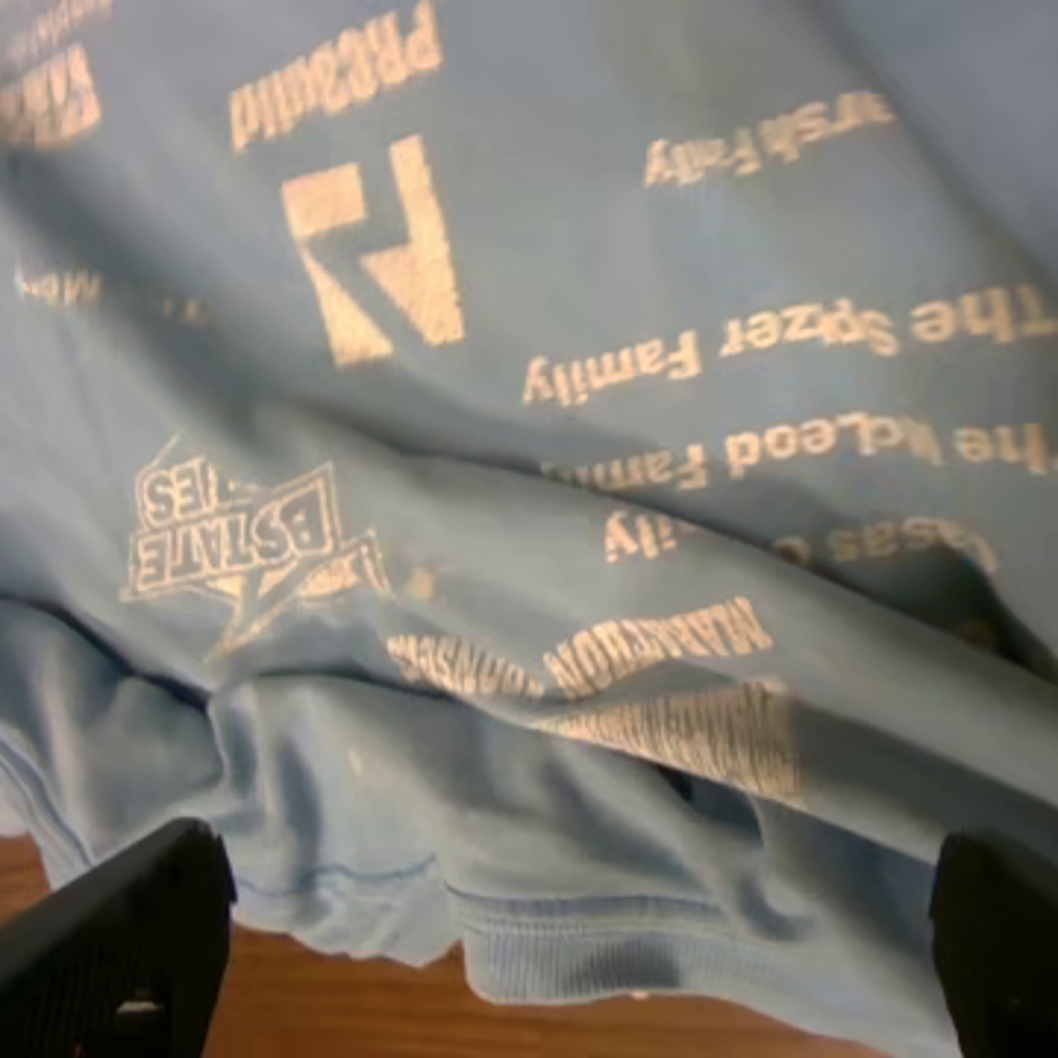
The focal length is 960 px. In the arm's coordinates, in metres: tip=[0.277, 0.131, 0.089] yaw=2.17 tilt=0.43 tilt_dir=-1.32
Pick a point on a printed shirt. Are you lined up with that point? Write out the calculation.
Printed shirt: at (765, 383)
Going straight down, the gripper lands at: (781, 587)
Gap right in the picture ~ -0.007 m
Gap up in the picture ~ 0.036 m
Picture right, in the arm's axes = (cos(yaw), sin(yaw)) = (cos(2.17), sin(2.17)) = (-0.564, 0.826)
Picture up, in the arm's axes = (-sin(yaw), cos(yaw)) = (-0.826, -0.564)
Move = gap right * picture right + gap up * picture up = -0.007 * (-0.564, 0.826) + 0.036 * (-0.826, -0.564) = (-0.026, -0.026) m
New position = tip + move = (0.277, 0.131) + (-0.026, -0.026) = (0.251, 0.105) m
Length of the move = sqrt((-0.026)**2 + (-0.026)**2) = 0.037 m
Lined up (within 0.02 m)? 0.037 >= 0.02, so no
